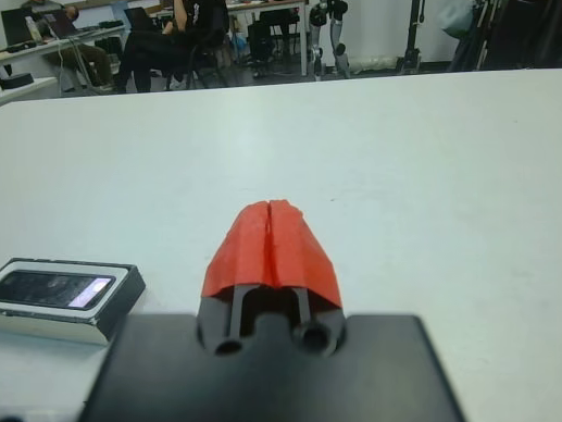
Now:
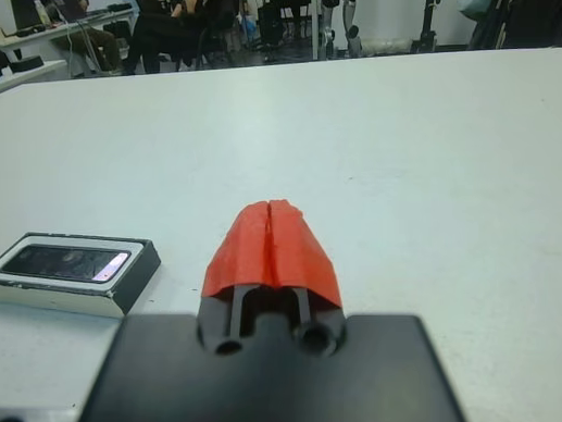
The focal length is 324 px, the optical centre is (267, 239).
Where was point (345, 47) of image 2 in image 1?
[332, 63]
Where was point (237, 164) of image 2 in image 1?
[223, 186]
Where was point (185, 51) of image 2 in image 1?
[176, 67]
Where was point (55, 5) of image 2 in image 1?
[47, 22]
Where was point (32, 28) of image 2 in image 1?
[22, 44]
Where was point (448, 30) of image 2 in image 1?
[432, 48]
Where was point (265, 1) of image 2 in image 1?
[255, 19]
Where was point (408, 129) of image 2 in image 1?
[388, 151]
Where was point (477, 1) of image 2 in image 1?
[459, 20]
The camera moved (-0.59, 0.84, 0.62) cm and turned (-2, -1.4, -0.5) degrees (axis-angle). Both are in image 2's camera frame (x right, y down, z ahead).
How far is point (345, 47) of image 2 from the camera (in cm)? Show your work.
In image 1: (332, 63)
Lens distortion: small
Corrected for the turn = (332, 63) rotated by (2, 1.4, 0.5) degrees = (343, 48)
Parallax in x = 343 - 345 = -2 px, too small to triangulate
Estimated depth ≈ 293.3 cm
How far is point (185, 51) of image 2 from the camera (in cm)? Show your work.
In image 1: (176, 67)
Lens distortion: small
Corrected for the turn = (176, 67) rotated by (2, 1.4, 0.5) degrees = (184, 53)
Parallax in y = 53 - 51 = 2 px, too small to triangulate
Estimated depth ≈ 235.1 cm
